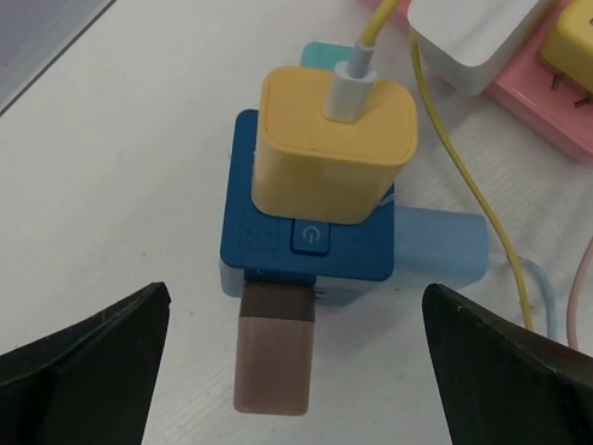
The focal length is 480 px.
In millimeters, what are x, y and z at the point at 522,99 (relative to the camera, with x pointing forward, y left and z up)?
(195, -93, 51)

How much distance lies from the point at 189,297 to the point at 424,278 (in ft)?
0.41

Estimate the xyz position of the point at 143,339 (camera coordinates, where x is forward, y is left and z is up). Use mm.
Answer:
(127, 41, -32)

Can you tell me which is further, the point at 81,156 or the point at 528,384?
the point at 81,156

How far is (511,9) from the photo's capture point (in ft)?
0.47

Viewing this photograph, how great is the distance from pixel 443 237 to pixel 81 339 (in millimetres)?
133

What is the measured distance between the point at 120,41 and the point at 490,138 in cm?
20.6

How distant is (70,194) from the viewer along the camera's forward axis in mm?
270

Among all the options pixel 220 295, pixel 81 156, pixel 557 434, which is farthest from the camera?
pixel 81 156

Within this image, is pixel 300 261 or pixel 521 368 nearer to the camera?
pixel 521 368

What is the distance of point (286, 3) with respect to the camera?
0.25m

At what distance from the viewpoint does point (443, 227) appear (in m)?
0.18

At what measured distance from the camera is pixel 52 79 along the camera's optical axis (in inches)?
10.96

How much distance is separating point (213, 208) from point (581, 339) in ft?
0.61

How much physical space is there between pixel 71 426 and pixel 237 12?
226 mm

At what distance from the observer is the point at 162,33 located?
0.26 meters

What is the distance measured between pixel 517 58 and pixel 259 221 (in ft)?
0.41

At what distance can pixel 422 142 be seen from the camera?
0.752 feet

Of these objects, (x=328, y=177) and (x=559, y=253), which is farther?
(x=559, y=253)

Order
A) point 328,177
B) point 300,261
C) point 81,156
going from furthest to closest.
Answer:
point 81,156 → point 300,261 → point 328,177

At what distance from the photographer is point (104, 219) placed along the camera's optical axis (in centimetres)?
26.4

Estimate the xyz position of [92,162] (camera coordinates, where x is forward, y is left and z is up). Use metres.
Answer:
(0.268, 0.116, 0.034)

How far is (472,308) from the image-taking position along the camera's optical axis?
0.12 m
